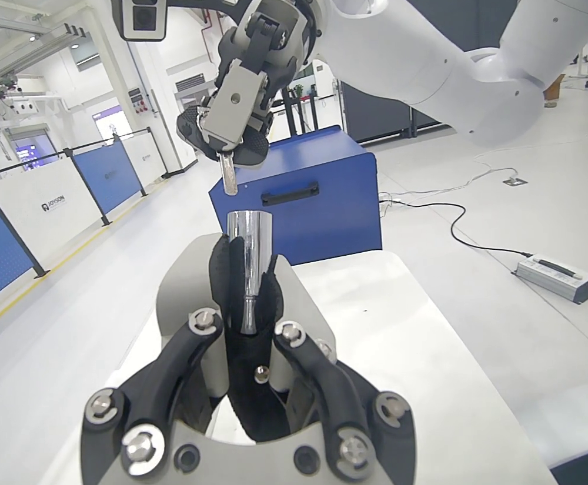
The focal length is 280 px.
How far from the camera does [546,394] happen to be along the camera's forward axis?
0.909 metres

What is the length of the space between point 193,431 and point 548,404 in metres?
1.232

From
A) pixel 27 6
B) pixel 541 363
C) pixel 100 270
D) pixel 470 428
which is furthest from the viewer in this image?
pixel 27 6

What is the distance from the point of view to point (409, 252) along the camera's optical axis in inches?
70.44

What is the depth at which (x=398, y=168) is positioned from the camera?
3.238m

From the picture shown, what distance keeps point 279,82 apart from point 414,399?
1.277 ft

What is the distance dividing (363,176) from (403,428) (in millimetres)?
666

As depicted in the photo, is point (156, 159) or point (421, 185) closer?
point (421, 185)

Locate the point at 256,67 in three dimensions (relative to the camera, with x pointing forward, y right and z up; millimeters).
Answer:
(168, -22, 103)

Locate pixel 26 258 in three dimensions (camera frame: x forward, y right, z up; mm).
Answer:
(2596, -2921, -154)

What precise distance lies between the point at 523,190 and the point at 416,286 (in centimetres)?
216.7

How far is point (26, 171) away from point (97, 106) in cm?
296.0

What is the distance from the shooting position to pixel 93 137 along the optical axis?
505.7 centimetres

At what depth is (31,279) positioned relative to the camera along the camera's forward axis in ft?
8.767

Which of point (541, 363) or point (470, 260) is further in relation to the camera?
point (470, 260)

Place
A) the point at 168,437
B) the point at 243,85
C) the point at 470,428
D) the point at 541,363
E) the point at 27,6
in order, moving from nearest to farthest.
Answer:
1. the point at 168,437
2. the point at 243,85
3. the point at 470,428
4. the point at 541,363
5. the point at 27,6

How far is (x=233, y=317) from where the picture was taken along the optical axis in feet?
0.351

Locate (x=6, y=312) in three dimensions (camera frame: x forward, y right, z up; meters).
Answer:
(2.139, -2.693, -0.644)

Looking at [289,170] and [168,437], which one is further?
[289,170]

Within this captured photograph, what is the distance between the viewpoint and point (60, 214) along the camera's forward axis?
318.4 centimetres

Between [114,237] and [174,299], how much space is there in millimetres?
3957

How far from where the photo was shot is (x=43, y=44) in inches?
150.74

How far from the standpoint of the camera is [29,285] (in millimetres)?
2570
